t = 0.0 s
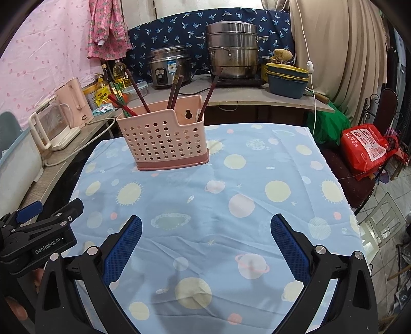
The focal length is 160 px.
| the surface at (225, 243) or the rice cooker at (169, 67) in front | surface at (225, 243) |
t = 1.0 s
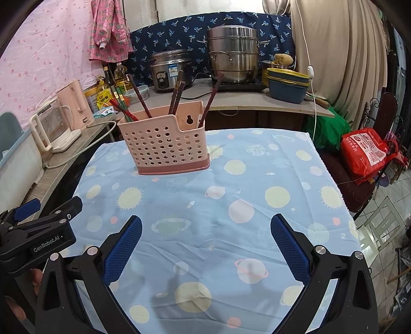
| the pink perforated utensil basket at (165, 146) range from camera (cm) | 32.6 |
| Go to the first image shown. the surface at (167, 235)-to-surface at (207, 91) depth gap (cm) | 44.3 |
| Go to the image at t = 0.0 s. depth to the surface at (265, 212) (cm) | 26.0 |
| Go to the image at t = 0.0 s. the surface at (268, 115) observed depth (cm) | 73.2 |
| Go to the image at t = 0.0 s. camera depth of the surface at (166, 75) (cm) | 75.3 |
